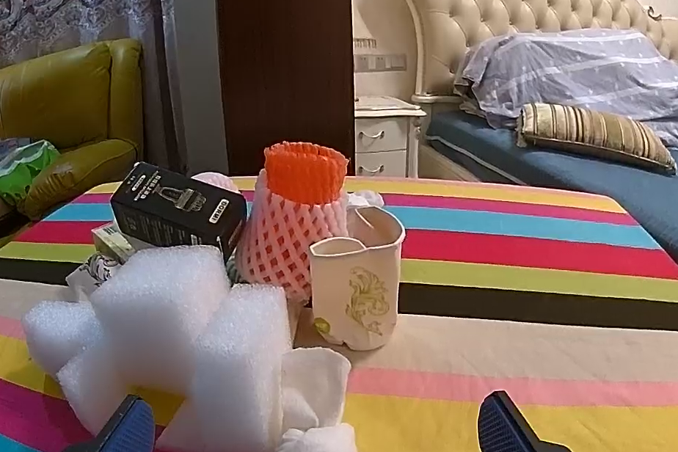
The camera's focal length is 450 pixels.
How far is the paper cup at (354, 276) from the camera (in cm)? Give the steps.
True size ~ 5.1 cm
Edges: (310, 272), (399, 281)
Size in pixels = sqrt((399 - 310)**2 + (281 - 272)**2) = 89 px
Depth = focal length * true size / size in pixels = 450 * 5.1 / 89 = 25.8 cm
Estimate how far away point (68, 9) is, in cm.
152.6
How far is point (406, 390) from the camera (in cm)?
25.5
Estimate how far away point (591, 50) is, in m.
1.487
